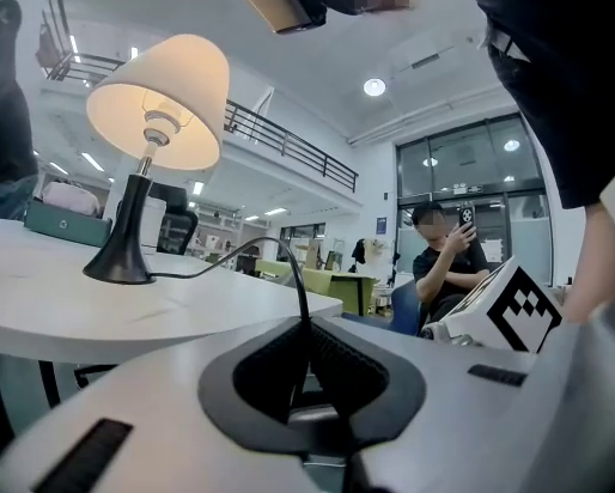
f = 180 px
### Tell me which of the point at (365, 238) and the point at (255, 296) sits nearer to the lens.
the point at (255, 296)

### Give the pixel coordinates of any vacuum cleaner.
not in this picture

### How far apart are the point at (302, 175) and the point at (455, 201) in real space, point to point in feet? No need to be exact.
roughly 12 ft

